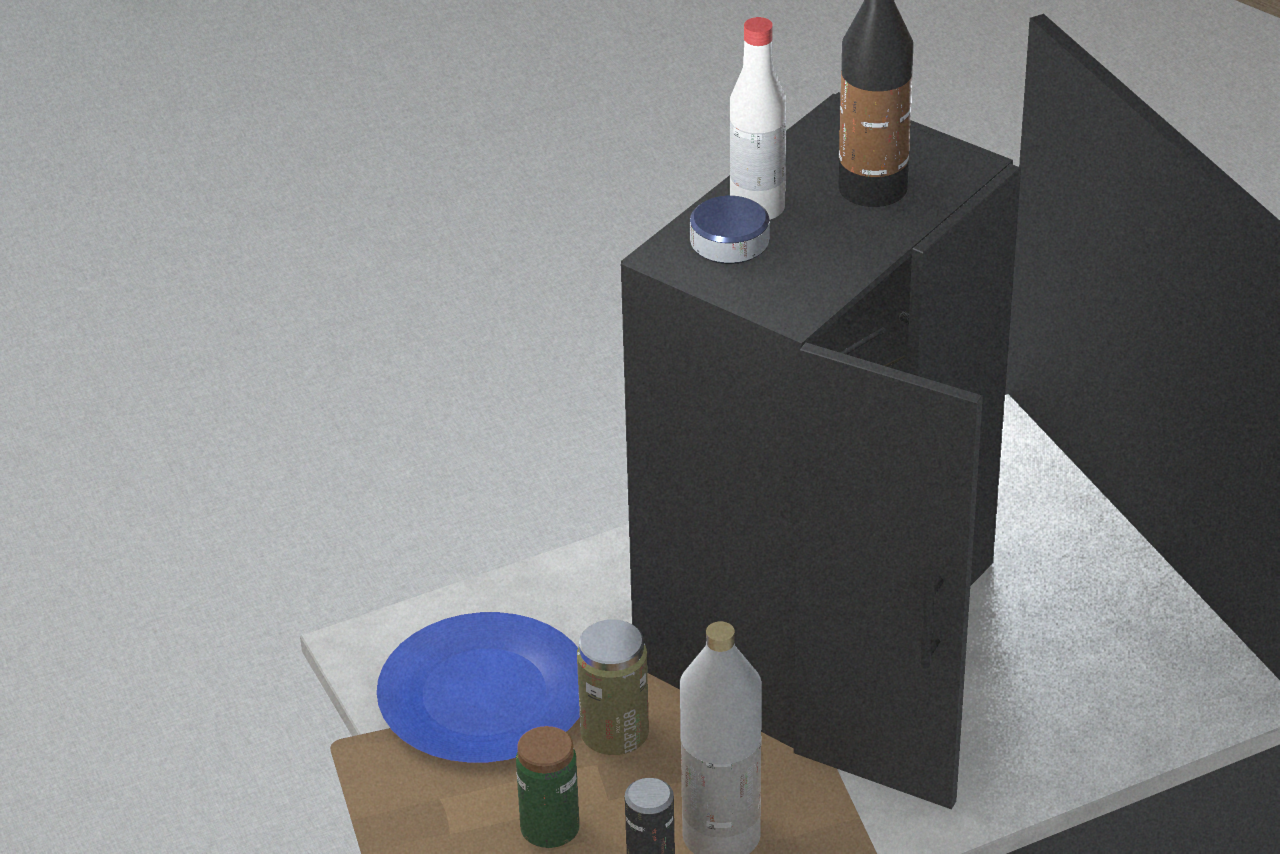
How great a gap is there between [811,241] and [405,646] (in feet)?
2.469

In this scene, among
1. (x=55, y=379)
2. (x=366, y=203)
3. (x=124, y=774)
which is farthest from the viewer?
(x=366, y=203)

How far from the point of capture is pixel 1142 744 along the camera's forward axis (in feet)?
11.523

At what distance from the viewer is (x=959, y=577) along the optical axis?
10.548 feet

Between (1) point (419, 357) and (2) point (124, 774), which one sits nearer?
(2) point (124, 774)

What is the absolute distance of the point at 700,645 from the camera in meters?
3.525

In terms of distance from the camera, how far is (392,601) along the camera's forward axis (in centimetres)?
494.7

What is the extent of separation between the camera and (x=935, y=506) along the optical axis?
124.84 inches

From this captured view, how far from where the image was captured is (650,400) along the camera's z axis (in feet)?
10.970

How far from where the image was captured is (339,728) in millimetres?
4725

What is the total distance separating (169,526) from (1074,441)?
5.973 feet

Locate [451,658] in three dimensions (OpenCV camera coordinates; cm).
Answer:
(-22.6, 27.7, 364.1)

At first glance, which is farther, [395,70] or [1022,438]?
[395,70]

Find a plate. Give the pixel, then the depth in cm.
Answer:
(479, 685), 360.4 cm

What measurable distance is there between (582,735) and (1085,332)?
0.816 m

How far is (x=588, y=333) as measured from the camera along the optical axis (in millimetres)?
5485

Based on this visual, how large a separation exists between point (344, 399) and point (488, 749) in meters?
1.920

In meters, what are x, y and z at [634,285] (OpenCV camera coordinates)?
(-0.006, -0.151, 3.257)
